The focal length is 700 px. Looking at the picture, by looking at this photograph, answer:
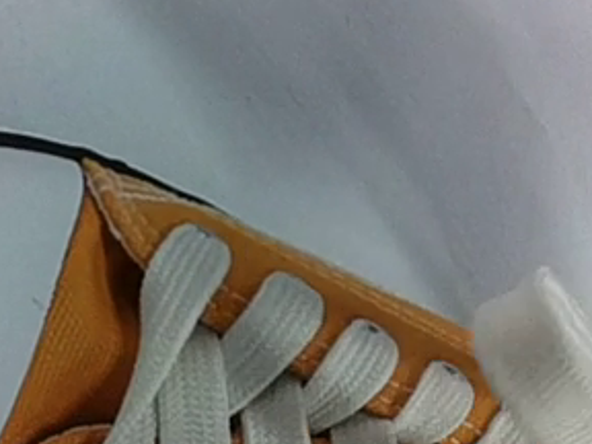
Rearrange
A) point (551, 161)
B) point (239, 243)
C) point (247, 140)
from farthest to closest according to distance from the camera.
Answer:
point (551, 161) → point (247, 140) → point (239, 243)

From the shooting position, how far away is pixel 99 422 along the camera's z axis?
0.323ft

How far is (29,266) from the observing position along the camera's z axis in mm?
96

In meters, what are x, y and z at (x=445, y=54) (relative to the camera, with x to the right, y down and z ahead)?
(0.055, -0.061, 0.246)

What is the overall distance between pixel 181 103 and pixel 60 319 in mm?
91

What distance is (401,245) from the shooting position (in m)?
0.204

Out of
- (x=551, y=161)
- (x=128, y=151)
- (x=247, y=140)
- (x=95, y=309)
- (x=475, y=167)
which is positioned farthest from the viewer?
(x=551, y=161)

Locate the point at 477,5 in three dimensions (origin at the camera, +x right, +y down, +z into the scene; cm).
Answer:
(7.5, -8.8, 27.2)

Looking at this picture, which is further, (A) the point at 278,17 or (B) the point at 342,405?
(A) the point at 278,17

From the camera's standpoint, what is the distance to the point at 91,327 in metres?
0.098

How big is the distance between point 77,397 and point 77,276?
1.8 centimetres

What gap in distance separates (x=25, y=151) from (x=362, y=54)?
0.452ft

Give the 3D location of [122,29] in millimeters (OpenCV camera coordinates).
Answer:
(-44, -50, 172)

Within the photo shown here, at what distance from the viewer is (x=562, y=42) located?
1.001 ft

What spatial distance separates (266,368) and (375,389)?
0.019 m

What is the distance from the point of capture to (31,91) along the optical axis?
6.02 inches

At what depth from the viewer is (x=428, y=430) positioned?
0.113 metres

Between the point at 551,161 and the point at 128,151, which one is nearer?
the point at 128,151

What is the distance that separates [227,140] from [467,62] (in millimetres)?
116

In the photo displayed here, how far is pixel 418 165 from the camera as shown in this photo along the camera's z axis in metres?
0.219

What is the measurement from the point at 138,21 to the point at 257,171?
0.051 m

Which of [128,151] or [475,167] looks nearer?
[128,151]

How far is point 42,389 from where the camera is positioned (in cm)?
9.4
